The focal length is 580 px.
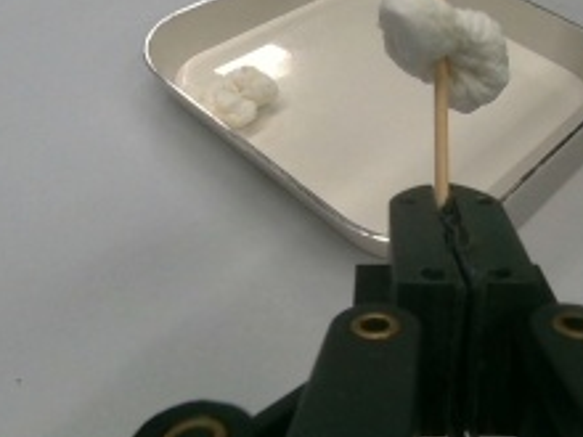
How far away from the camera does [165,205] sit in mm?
194

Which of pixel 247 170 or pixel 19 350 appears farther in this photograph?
pixel 247 170

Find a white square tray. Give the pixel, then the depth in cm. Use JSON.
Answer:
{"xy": [165, 41], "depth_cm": 23.0}

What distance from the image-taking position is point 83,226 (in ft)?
0.622

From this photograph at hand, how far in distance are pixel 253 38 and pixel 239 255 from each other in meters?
0.114

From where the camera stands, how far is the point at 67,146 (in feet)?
0.700

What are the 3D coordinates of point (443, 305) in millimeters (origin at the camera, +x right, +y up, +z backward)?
(21, -12, -76)

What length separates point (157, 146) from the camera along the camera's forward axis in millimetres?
212

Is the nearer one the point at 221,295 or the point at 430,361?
the point at 430,361

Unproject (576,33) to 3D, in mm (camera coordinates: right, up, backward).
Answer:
(121, 79, -227)

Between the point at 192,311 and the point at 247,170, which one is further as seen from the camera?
the point at 247,170

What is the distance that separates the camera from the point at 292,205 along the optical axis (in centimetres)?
19.3

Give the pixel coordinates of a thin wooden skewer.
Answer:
(441, 149)

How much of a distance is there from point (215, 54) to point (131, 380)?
5.55 inches

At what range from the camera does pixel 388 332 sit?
0.069 metres

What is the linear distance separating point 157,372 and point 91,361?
1.8 centimetres

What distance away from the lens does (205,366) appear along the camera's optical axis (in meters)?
0.157

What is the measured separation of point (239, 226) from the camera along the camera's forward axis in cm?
18.8
